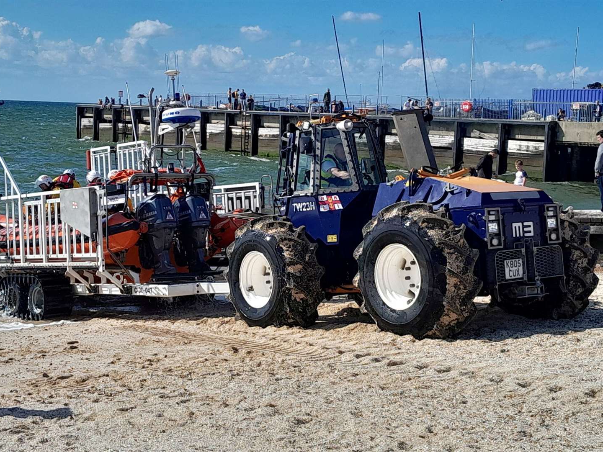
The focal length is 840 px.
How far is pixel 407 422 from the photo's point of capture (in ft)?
18.6

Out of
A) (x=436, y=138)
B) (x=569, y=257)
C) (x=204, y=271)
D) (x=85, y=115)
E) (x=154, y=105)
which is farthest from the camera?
(x=85, y=115)

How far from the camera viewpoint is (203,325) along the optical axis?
10.5 metres

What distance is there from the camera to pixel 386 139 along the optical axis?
123 ft

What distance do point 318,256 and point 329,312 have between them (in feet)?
4.24

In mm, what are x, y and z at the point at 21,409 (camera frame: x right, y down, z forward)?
(-2090, 1366, 6219)

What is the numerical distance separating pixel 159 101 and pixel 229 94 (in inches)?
1483

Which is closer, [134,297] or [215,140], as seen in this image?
[134,297]

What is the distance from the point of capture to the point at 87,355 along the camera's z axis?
8.46 m

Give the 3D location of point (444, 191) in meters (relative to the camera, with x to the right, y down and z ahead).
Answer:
(1.43, -0.35, 8.43)

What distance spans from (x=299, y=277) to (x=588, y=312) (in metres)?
3.28

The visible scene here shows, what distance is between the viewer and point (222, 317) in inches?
438

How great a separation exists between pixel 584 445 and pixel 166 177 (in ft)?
25.7

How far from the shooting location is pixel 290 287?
9.03m

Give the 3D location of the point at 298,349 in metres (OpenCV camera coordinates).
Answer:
(-0.03, 1.20, 8.16)

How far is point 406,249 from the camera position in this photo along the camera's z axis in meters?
8.20

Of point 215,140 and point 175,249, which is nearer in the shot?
point 175,249

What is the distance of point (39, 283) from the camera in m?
11.9

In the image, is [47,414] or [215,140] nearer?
[47,414]

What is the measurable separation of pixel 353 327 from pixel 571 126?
26297 mm

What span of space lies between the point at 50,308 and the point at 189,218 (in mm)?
2457

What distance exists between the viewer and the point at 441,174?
9114 mm

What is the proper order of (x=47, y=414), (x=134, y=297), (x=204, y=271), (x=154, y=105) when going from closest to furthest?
1. (x=47, y=414)
2. (x=204, y=271)
3. (x=134, y=297)
4. (x=154, y=105)
